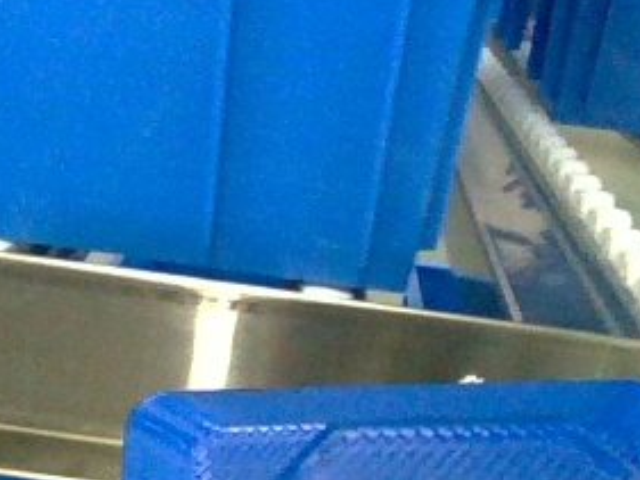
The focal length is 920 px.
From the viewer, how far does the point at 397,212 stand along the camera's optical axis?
0.382 metres

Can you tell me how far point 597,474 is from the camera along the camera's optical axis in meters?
0.068

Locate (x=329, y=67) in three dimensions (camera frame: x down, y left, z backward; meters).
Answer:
(-0.065, -0.003, -0.358)

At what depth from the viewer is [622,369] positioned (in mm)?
334

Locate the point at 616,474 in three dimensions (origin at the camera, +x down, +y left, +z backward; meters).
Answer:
(0.017, -0.022, -0.068)

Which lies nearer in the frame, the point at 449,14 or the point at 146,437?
the point at 146,437

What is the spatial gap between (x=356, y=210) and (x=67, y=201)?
11.9cm

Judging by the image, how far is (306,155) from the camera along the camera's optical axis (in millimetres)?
372

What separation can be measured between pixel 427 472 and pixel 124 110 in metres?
0.318

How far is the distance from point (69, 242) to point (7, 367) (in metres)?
0.071

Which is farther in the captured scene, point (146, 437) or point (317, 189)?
point (317, 189)

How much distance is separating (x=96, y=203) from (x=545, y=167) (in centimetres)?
41.7

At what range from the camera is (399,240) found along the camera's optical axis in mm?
386

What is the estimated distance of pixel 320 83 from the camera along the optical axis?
0.360 metres

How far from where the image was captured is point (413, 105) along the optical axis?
365 mm

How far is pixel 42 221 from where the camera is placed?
0.385 meters

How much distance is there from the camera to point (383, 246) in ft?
1.270

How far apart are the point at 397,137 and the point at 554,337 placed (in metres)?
0.101

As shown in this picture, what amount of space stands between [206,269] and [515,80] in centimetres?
58.0

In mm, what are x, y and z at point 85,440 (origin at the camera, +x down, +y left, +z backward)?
(77, 89, -343)
